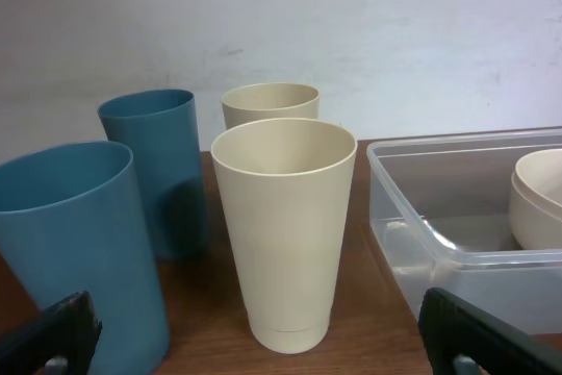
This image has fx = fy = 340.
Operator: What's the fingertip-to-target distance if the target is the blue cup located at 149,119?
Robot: 22.8 centimetres.
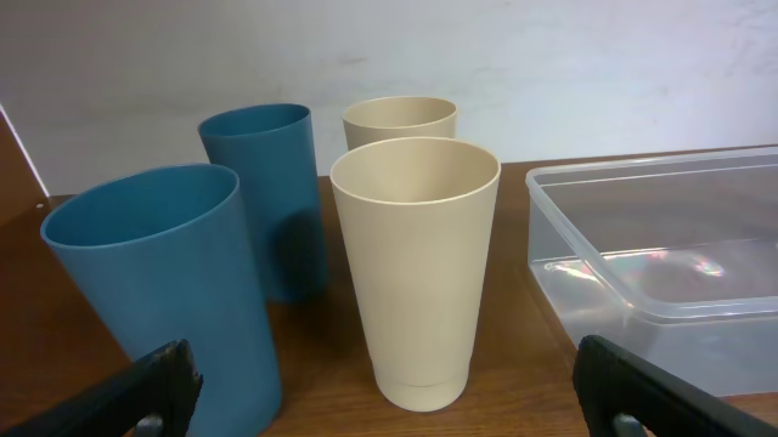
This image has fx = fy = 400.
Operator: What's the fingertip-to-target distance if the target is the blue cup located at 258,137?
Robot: 22.8 centimetres.
